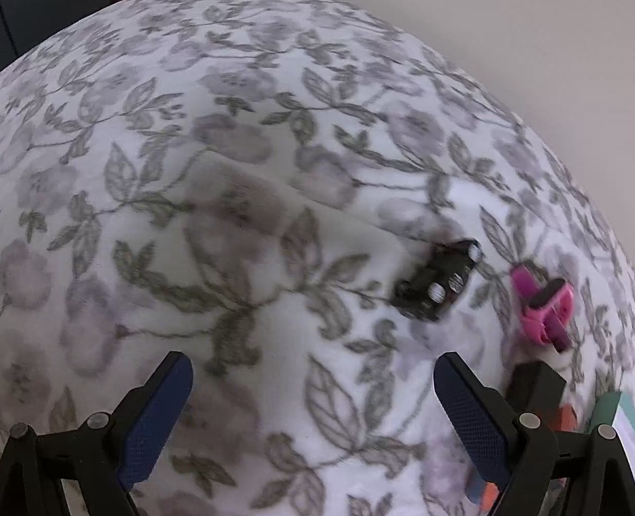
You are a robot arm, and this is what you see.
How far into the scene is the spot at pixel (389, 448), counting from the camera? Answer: The depth of the spot at pixel (389, 448) is 6.4 in.
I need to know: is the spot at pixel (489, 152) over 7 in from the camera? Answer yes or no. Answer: Yes.
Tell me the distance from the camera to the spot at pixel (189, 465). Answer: The spot at pixel (189, 465) lies at roughly 5.4 in from the camera.
